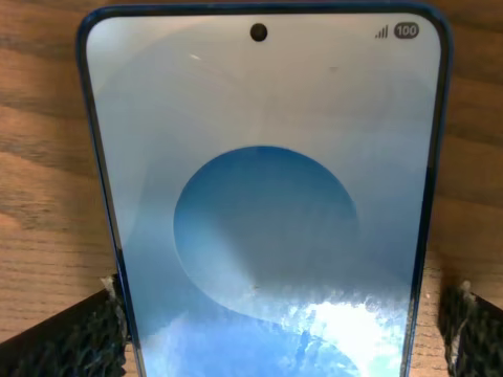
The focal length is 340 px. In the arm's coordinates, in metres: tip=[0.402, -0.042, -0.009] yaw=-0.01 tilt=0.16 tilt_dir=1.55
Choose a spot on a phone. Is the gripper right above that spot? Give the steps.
Phone: at (266, 105)
Spot straight below the gripper: (288, 309)
Offset right in the image ≈ -0.005 m
Offset up in the image ≈ 0.056 m
Image right, in the arm's axes = (cos(yaw), sin(yaw)) = (cos(-0.01), sin(-0.01)) = (1.000, -0.010)
Image up, in the arm's axes = (-sin(yaw), cos(yaw)) = (0.010, 1.000)
Move = offset right * image right + offset up * image up = -0.005 * (1.000, -0.010) + 0.056 * (0.010, 1.000) = (-0.004, 0.056) m
Goal = tip + move = (0.402, -0.042) + (-0.004, 0.056) = (0.398, 0.014) m
Length of the move = sqrt((-0.004)^2 + 0.056^2) = 0.056 m
Lined up (within 0.02 m)? 0.056 >= 0.02, so no
